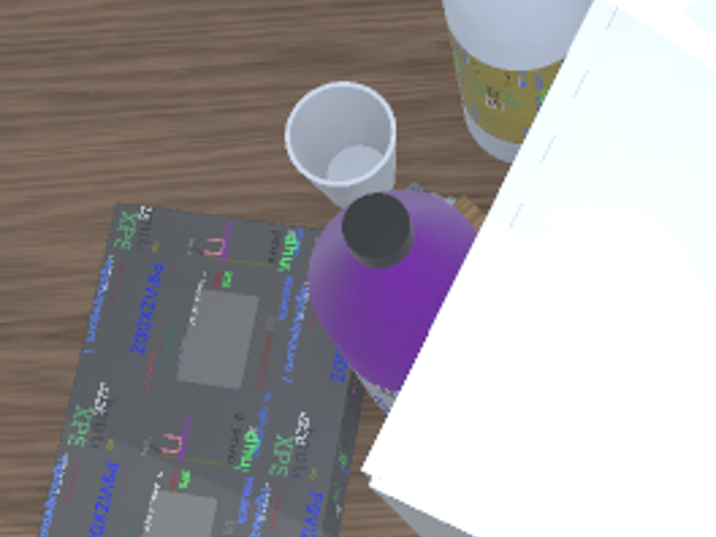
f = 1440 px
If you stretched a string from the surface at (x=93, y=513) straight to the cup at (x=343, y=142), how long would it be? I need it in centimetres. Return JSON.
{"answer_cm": 28.7}

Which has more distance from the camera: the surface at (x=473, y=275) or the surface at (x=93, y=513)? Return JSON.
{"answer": "surface at (x=93, y=513)"}

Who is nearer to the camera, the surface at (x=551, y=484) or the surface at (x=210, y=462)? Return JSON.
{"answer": "surface at (x=551, y=484)"}

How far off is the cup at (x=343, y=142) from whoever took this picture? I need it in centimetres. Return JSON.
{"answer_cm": 96.4}

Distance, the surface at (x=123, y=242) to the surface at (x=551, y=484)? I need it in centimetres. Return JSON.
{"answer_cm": 50.0}

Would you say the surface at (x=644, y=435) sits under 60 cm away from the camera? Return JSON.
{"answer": true}

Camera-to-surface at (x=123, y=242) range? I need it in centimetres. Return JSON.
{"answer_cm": 91.8}

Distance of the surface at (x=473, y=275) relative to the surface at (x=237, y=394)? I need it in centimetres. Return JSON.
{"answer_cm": 40.7}

